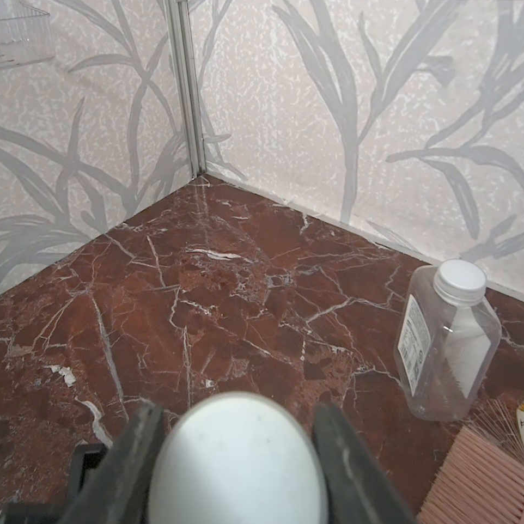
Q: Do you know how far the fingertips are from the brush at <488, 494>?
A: The Euclidean distance from the gripper fingertips to the brush at <488, 494> is 38.3 cm.
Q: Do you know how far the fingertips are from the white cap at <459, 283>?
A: The Euclidean distance from the gripper fingertips to the white cap at <459, 283> is 30.9 cm.
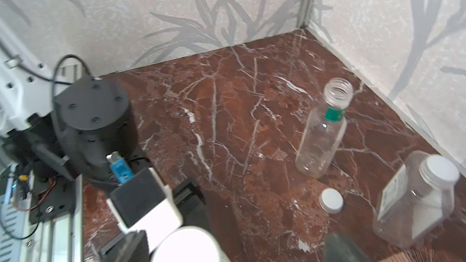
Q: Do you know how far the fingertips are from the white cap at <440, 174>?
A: The Euclidean distance from the gripper fingertips to the white cap at <440, 174> is 37.9 cm.
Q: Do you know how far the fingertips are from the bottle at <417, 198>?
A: The Euclidean distance from the gripper fingertips to the bottle at <417, 198> is 37.7 cm.
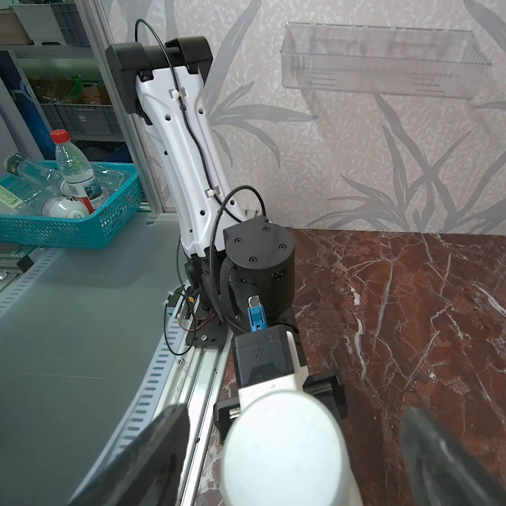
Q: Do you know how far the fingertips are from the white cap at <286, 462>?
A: The Euclidean distance from the gripper fingertips to the white cap at <286, 462> is 1.3 cm.
